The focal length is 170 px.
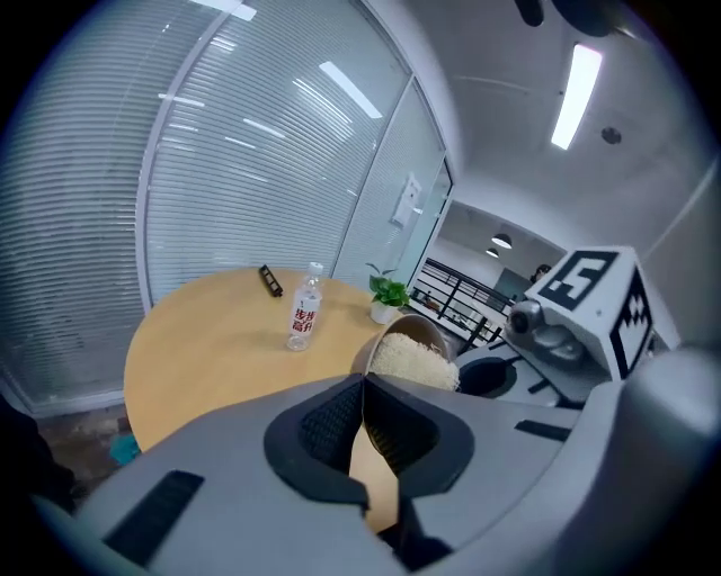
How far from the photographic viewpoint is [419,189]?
1.644m

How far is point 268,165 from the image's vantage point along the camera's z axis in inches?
23.07

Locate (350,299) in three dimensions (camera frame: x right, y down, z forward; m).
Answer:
(-0.048, 0.050, 0.809)

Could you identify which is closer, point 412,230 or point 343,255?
point 343,255

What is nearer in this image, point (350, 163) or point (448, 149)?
point (350, 163)

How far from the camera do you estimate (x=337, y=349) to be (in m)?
0.472

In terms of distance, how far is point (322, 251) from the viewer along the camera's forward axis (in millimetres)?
1076

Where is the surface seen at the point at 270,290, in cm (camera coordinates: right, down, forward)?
(-35.1, 0.6, 61.9)

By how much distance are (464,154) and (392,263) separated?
2.290 meters

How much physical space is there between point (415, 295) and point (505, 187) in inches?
105.55

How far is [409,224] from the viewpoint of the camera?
189.3 cm

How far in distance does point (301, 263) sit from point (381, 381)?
3.246 ft

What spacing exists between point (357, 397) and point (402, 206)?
1.756 m

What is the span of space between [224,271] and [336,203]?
721 mm

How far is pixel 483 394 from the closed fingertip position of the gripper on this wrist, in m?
0.103

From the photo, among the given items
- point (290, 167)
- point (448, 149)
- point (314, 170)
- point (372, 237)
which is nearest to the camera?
point (290, 167)

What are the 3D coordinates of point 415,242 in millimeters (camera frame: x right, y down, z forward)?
(776, -675, 2324)

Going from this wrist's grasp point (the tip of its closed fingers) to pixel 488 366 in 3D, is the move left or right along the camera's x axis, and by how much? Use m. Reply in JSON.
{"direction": "right", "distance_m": 0.094}

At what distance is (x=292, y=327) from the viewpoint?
380 millimetres

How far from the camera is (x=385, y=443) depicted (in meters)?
0.079

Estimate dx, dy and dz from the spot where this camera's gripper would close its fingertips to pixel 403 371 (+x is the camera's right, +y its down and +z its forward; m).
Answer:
(0.025, 0.010, 0.012)

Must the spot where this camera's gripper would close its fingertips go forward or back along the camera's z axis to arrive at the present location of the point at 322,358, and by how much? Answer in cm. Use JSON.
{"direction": "forward", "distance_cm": 31.2}

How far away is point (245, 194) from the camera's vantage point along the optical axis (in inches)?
22.67

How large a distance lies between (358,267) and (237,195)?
3.524ft

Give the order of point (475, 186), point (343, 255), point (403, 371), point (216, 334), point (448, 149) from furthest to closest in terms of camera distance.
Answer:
point (475, 186) > point (448, 149) > point (343, 255) > point (216, 334) > point (403, 371)

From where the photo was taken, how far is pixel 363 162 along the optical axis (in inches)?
37.39
